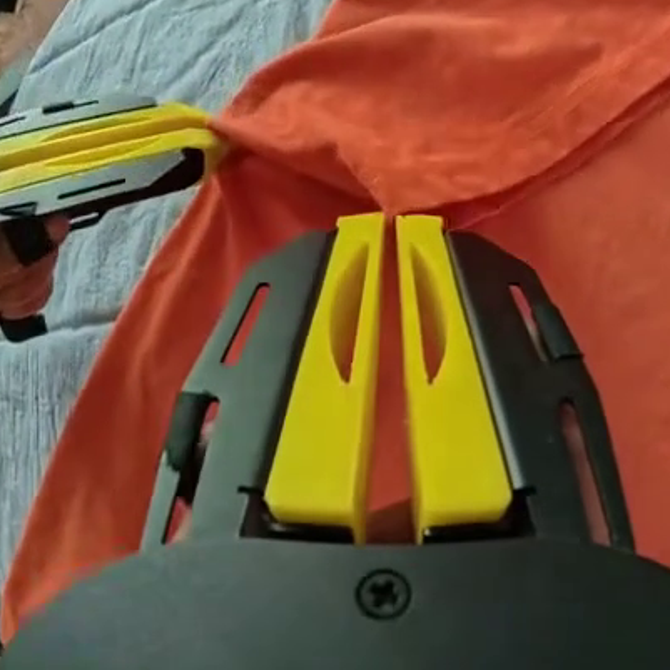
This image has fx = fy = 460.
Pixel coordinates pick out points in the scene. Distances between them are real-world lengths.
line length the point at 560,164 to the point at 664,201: 43 mm
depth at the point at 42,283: 201 mm
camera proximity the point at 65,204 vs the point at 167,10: the point at 65,204
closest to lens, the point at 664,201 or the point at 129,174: the point at 664,201
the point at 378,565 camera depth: 54 mm
